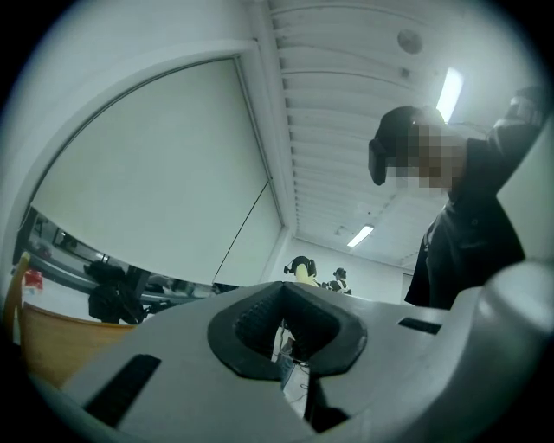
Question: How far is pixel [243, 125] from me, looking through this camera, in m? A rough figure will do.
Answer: 1.23 m, roughly.

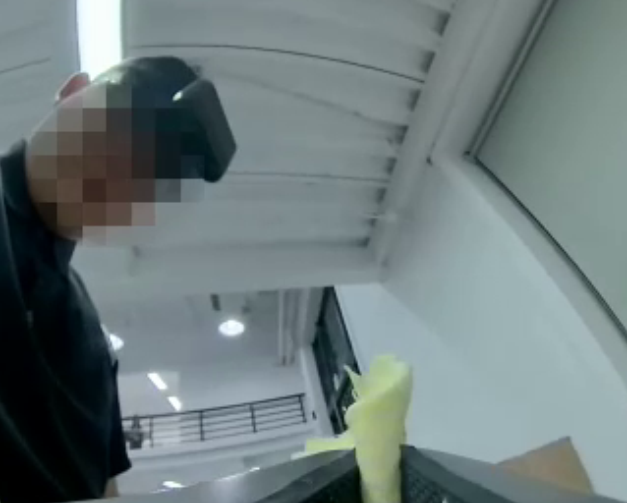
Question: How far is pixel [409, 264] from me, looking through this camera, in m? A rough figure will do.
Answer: 2.07 m, roughly.

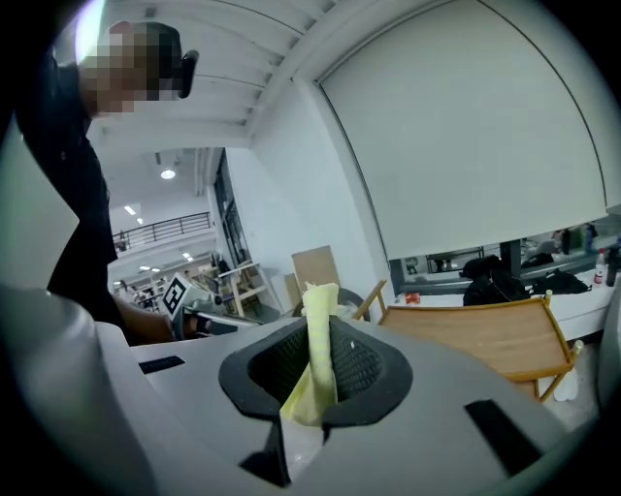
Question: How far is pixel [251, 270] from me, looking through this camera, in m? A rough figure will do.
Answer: 2.49 m, roughly.

